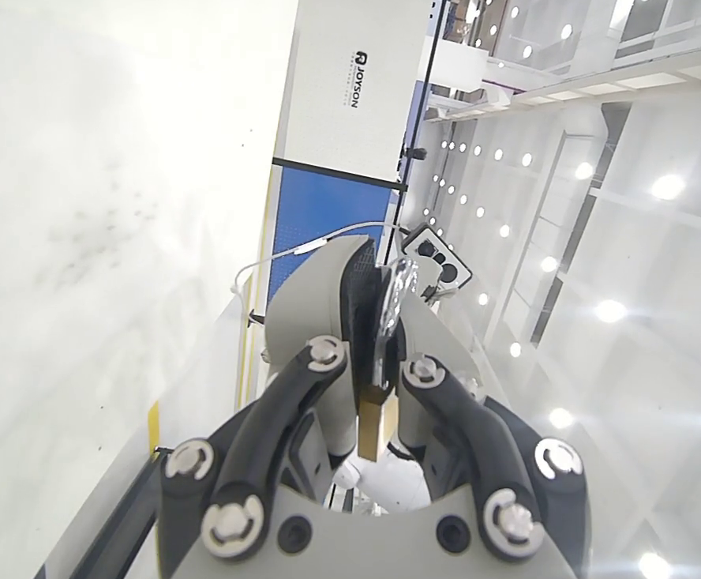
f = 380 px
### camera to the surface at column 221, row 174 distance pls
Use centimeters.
44.2 centimeters

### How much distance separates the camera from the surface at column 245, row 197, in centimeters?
56.1 centimeters

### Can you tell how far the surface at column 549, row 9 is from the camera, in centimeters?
465.2 centimeters

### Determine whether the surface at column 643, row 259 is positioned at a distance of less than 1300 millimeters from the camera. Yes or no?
no

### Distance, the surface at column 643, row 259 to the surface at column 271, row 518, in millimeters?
4283 millimeters

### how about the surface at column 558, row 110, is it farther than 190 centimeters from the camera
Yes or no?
yes

